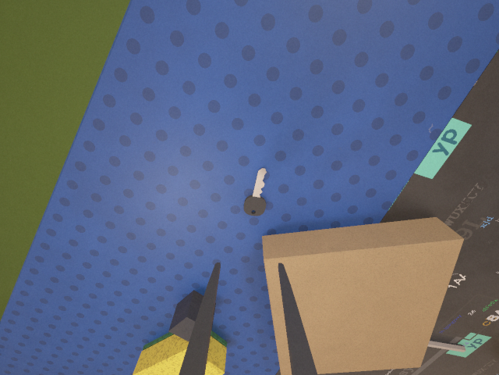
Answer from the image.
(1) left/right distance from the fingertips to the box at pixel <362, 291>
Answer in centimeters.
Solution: Right by 10cm
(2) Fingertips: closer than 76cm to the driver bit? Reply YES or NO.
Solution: YES
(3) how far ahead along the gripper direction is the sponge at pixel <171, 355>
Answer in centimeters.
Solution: 3cm
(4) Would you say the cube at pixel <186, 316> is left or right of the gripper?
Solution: Left
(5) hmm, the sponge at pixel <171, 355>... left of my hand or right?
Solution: Left
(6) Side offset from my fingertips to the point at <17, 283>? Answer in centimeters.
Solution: Left by 26cm
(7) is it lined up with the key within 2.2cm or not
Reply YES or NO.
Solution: YES
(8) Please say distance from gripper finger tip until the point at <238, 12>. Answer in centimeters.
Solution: 16cm
